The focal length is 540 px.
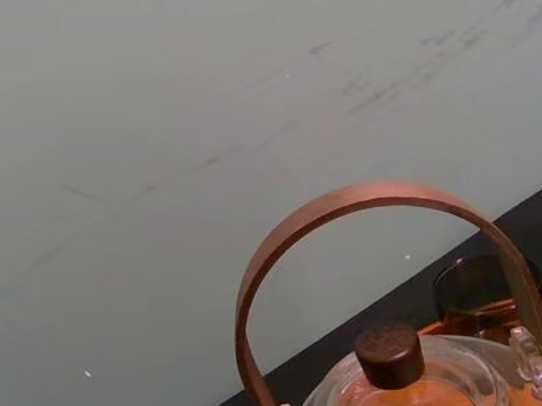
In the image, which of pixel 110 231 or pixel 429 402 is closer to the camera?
pixel 429 402

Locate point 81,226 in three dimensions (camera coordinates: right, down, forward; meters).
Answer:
(-0.150, 0.019, 0.416)

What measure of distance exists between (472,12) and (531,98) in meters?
0.108

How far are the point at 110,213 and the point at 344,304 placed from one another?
0.771ft

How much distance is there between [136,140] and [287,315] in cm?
21.1

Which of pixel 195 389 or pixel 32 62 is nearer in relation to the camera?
pixel 32 62

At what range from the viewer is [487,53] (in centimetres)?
48.5

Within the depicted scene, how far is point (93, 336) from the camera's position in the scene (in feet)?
1.475

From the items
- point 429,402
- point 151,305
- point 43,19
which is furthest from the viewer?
point 151,305

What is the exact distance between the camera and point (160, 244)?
441 mm

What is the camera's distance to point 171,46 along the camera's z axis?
396 mm

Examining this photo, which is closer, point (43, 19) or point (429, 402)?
point (429, 402)

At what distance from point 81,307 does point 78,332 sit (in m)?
0.024

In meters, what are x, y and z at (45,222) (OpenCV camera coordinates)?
(-0.176, 0.015, 0.407)

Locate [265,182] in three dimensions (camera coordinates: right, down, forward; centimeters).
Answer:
(-0.5, -1.8, 45.4)

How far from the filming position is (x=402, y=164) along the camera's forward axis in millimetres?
492

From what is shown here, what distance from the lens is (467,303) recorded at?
1.275ft

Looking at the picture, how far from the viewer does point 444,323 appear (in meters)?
0.380

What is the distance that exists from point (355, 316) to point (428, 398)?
0.304 metres

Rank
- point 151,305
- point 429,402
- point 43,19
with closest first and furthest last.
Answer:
point 429,402, point 43,19, point 151,305

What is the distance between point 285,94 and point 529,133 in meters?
0.255

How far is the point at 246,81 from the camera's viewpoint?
423 mm

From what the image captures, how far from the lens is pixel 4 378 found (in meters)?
0.438
